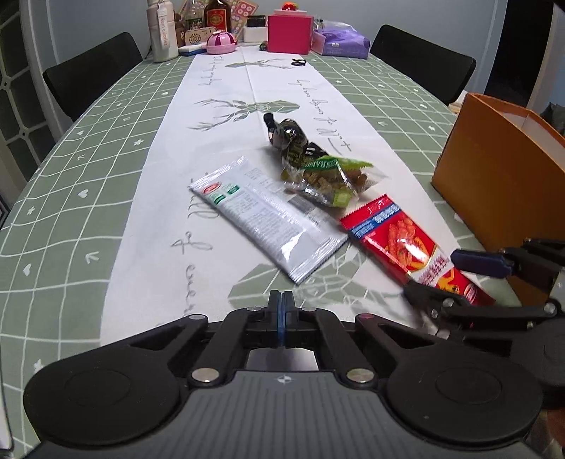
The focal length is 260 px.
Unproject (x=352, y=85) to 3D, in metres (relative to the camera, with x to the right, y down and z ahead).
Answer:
(0.136, -0.297, 0.446)

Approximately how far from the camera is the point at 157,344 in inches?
3.07

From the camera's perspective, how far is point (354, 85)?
17.71 inches

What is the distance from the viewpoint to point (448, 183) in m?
0.231

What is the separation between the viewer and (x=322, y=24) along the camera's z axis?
56.6 centimetres

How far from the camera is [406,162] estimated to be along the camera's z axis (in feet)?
0.920

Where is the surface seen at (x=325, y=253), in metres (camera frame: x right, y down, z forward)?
(0.030, 0.013, 0.192)

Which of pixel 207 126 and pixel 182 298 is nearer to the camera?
pixel 182 298

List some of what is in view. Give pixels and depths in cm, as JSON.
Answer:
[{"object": "box", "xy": [494, 184], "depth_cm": 17.6}]

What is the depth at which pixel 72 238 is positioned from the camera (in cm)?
19.3

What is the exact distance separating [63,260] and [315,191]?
0.233 meters

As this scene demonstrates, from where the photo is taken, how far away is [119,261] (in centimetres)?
18.2

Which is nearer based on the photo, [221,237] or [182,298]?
[182,298]

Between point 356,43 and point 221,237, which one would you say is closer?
point 221,237

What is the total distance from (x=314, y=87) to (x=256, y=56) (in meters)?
0.285

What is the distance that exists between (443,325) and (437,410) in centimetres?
9.4

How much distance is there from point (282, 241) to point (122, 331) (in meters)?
0.134

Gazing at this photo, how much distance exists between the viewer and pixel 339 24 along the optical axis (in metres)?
0.569
